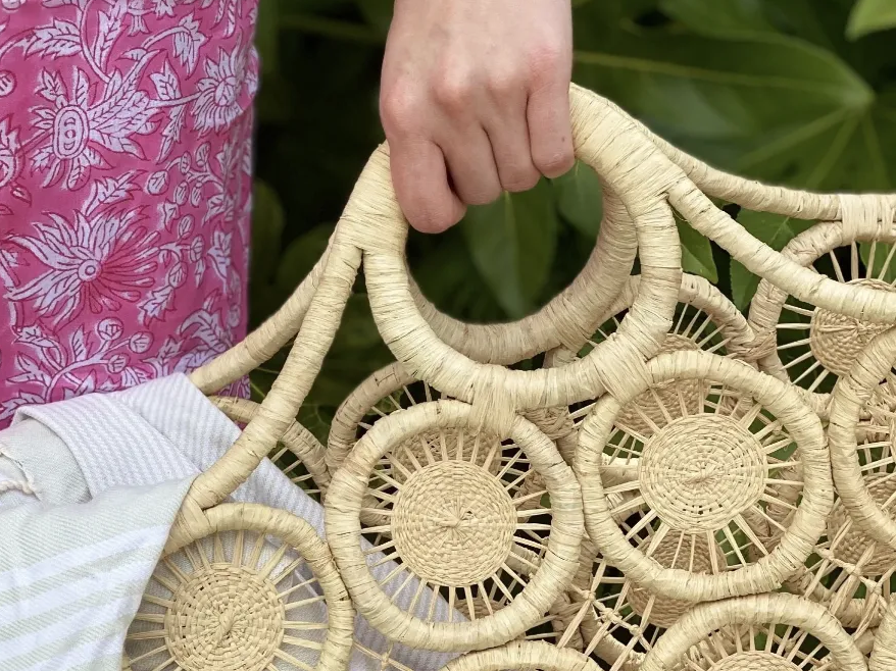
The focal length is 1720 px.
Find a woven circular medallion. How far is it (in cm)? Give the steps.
Position in the image: (452, 527)
Opposite edges: (332, 484), (573, 569)
Span in the image = sqrt((573 - 332)^2 + (569 - 484)^2) = 256 px
Real span ≈ 10.1 cm
Distance = focal length * real span / span in the image = 1720 * 10.1 / 256 = 67.9 cm
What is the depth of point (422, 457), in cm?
69.6
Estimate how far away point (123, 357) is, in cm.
73.7
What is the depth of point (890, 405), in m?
0.714
